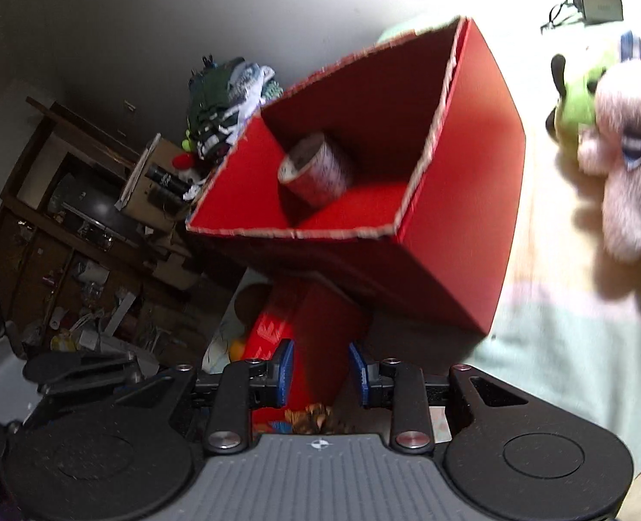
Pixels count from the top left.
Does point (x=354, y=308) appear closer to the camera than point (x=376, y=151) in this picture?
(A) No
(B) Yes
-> B
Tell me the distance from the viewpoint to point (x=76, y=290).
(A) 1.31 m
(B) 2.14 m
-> B
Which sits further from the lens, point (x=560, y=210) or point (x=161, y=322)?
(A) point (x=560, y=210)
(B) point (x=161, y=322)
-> B
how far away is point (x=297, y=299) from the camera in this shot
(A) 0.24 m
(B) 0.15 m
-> A
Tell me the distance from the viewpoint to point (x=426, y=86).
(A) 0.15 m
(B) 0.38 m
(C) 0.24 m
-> C
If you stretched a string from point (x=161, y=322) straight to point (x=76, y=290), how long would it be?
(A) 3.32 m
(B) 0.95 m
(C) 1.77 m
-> B
